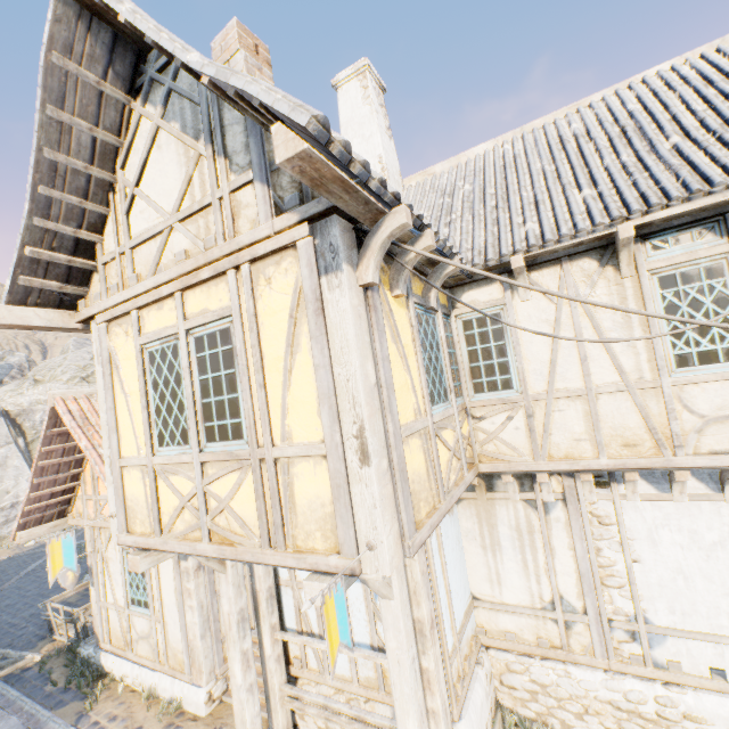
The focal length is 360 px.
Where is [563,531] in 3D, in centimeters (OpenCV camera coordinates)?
(302, 254, 554)

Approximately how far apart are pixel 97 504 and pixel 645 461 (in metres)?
10.4

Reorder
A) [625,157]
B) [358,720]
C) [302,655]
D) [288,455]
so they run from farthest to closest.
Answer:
1. [302,655]
2. [358,720]
3. [625,157]
4. [288,455]

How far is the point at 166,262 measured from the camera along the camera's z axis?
164 inches

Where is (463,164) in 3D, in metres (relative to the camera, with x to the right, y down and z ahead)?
(2.05, -4.16, 7.59)

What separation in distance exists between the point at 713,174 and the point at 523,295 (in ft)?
7.39

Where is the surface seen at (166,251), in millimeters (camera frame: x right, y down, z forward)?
(-2251, -1291, 4152)

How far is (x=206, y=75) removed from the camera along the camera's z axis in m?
2.70

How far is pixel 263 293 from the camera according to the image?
349 centimetres

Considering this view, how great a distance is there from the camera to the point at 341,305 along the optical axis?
308cm

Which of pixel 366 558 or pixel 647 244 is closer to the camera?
pixel 366 558

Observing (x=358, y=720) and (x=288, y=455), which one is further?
(x=358, y=720)

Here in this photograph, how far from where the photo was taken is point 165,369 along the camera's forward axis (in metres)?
4.24

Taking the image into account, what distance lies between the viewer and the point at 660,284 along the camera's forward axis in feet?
14.7

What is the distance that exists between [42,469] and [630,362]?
434 inches

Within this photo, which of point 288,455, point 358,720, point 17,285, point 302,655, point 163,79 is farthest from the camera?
point 302,655

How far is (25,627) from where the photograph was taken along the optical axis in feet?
35.9

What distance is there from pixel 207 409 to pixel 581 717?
6.80 metres

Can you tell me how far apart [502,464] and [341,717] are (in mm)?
4358

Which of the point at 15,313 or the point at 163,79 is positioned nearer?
the point at 163,79

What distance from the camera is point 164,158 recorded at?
4156mm

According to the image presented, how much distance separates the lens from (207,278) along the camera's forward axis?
3793mm

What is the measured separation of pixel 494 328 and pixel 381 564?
3.76 m
